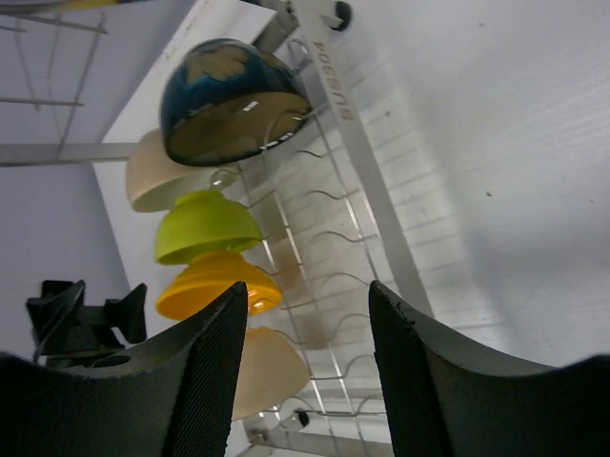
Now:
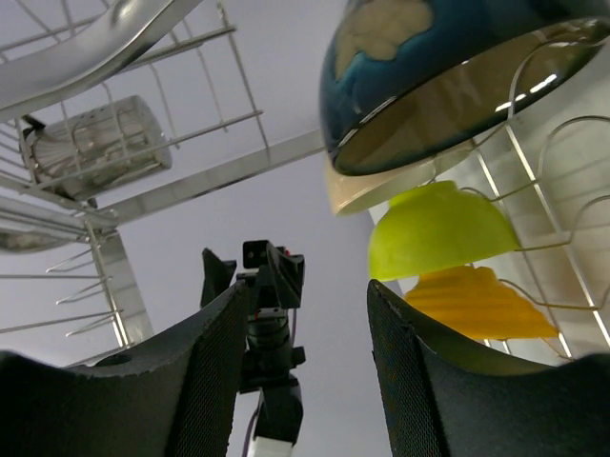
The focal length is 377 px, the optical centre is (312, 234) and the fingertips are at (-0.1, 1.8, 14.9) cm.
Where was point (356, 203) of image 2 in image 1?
[150, 194]
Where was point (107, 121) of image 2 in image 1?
out of view
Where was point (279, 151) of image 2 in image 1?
[69, 150]
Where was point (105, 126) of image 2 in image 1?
out of view
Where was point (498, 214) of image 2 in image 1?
[251, 217]
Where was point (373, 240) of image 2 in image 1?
[160, 228]
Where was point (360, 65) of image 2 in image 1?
[204, 80]
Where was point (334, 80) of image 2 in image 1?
[185, 84]
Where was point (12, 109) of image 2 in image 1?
out of view
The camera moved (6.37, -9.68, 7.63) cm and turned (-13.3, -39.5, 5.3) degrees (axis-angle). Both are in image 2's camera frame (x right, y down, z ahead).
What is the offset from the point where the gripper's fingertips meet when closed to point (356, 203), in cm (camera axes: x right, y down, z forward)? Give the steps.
Same point in image 1: (150, 194)
Lens distortion: small
With the camera's turn undone = (150, 194) rotated by (13.3, 39.5, -5.3) degrees = (414, 105)
Disparity in y = 105 - 203 = -98 px
Pixels from centre = 105 - 234 = -129 px
Depth = (focal length * move down - pixels from centre * move ahead) / disparity = (377 * (-9.68) - (-129) * 7.63) / (-98) = (-3649.36 - (-984.27)) / (-98) = -2665.09 / (-98) = 27.2 cm
Right of the camera = (x - centre x) * depth / focal length = (356 - 312) * 27.2 / 377 = 3.2 cm
Down from the camera = (y - centre y) * depth / focal length = (203 - 234) * 27.2 / 377 = -2.2 cm
Offset = (right, down, depth) - fingertips = (3.2, -2.2, 27.2) - (-0.1, 1.8, 14.9) = (3.3, -4.0, 12.3) cm
Between the fingers? no
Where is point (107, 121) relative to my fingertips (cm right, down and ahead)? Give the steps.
Same point in image 1: out of view, so can't triangulate
Depth by eye: about 30.9 cm
Right of the camera: about -17.1 cm
Down from the camera: about -9.4 cm
Offset = (right, down, depth) - fingertips = (-17.1, -9.4, 30.9) - (-0.1, 1.8, 14.9) = (-17.0, -11.2, 16.0) cm
Between the fingers? no
